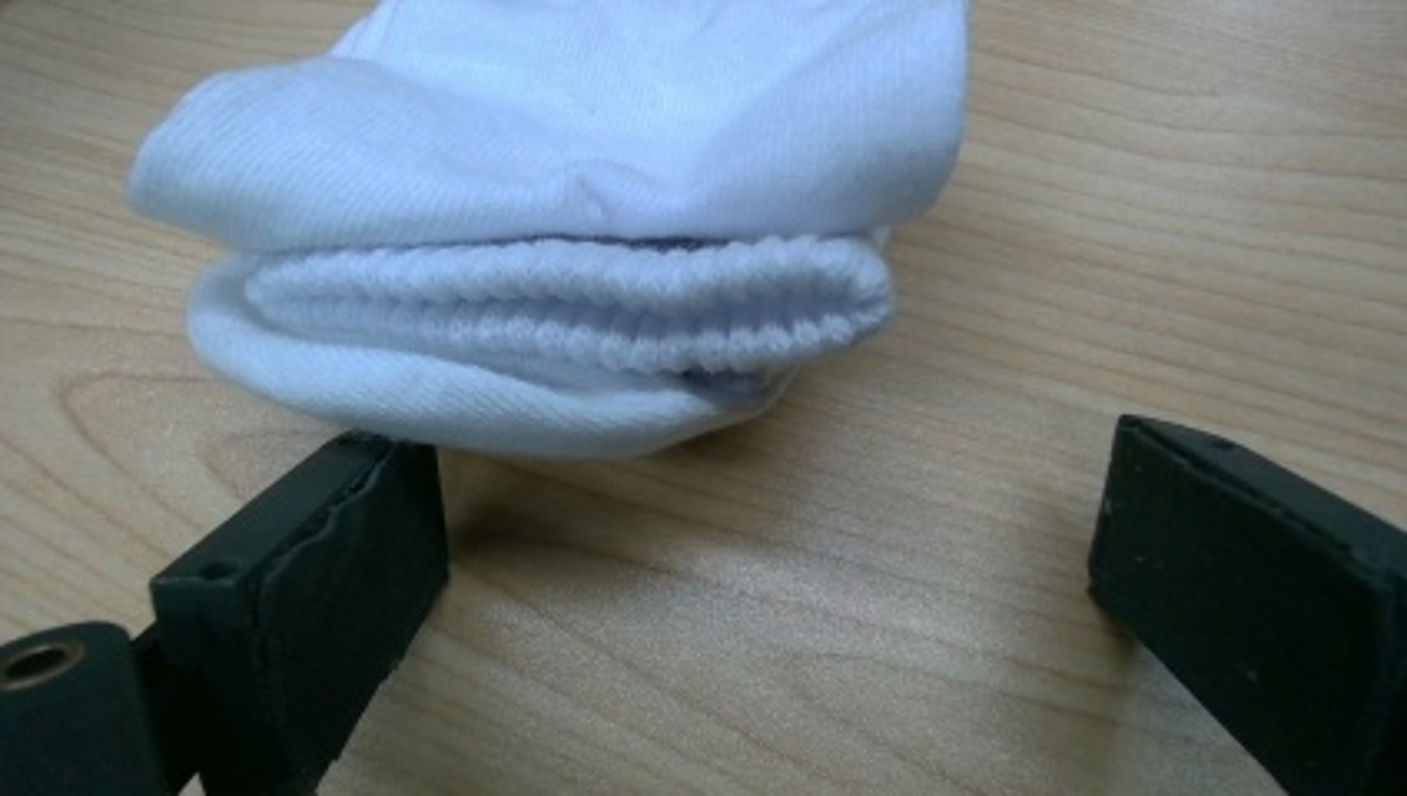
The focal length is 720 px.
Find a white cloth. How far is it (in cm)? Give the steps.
Location: (545, 200)
Edge pixels: (187, 228), (881, 228)
Span in pixels = 881 - 187 = 694 px
Actual span: about 6.9 cm
Distance = focal length * actual span / span in pixels = 720 * 6.9 / 694 = 7.2 cm
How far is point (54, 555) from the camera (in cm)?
10.0
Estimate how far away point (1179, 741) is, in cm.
8.9
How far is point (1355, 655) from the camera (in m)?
0.06
